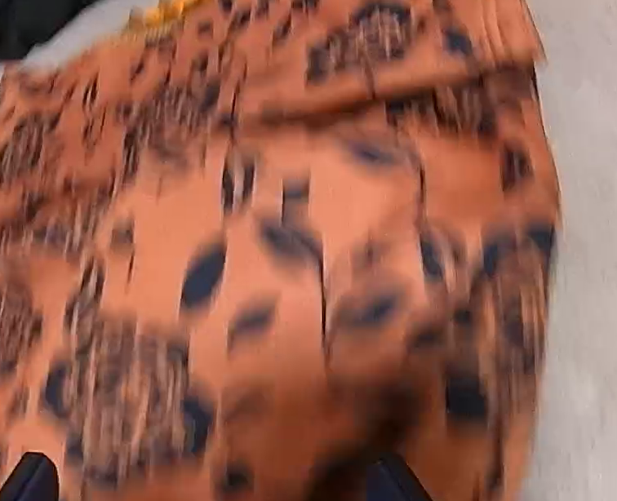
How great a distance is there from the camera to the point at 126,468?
0.160 meters

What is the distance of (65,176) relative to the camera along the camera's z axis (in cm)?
29.3

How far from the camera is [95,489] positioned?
0.160 m

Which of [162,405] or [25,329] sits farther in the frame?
[25,329]

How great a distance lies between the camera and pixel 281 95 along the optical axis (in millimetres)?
235

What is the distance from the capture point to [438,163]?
0.589ft

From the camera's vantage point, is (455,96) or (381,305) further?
(455,96)

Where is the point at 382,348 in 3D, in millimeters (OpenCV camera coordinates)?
(23, 29, 151)

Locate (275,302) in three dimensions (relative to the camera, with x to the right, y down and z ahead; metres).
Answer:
(-0.011, 0.018, 0.171)

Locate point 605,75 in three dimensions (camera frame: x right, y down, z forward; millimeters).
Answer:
(143, -85, 198)

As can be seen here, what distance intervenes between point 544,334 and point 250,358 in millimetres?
95

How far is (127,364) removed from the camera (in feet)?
0.584

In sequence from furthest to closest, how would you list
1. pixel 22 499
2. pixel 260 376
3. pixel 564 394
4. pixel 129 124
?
pixel 129 124 → pixel 260 376 → pixel 564 394 → pixel 22 499

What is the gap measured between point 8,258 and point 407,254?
23.7cm

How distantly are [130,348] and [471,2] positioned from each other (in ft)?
0.742

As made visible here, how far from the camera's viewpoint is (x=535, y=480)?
0.125 meters

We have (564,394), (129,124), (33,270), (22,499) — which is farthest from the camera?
(129,124)

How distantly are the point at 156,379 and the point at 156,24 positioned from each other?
1.044 ft

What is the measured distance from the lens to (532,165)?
166 millimetres

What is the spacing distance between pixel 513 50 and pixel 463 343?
0.440 ft

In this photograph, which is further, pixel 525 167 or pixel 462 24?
pixel 462 24

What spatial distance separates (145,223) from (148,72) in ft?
0.581

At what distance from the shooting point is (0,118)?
1.190 ft
